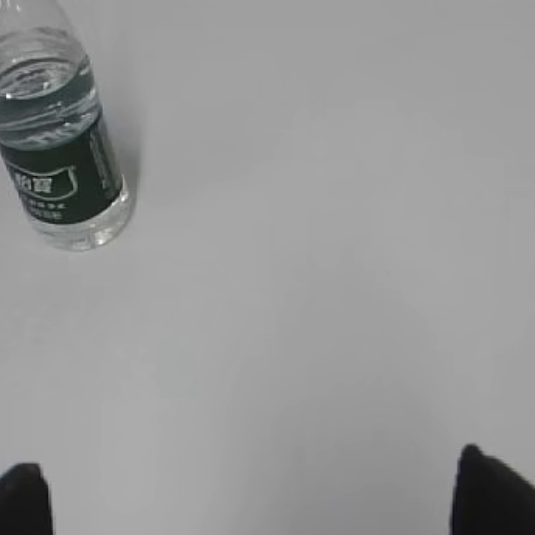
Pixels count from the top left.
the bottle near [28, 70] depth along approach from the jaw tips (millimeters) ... 280
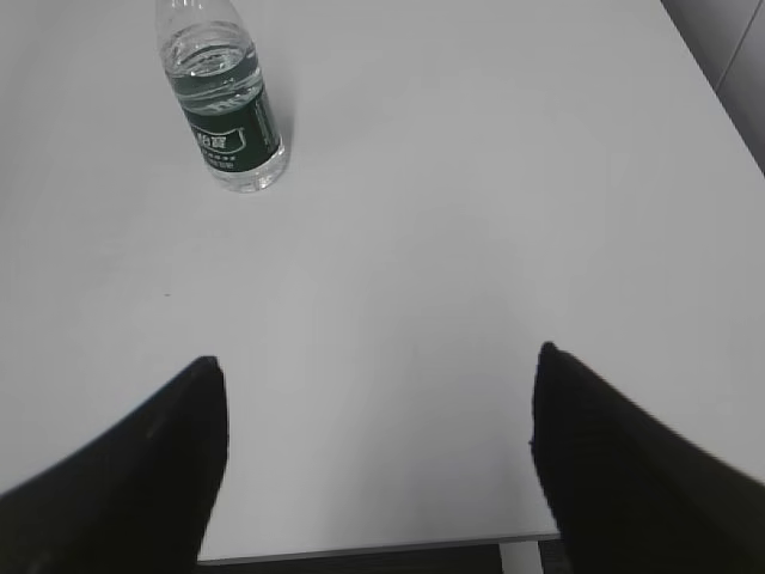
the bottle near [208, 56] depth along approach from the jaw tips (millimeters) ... 280
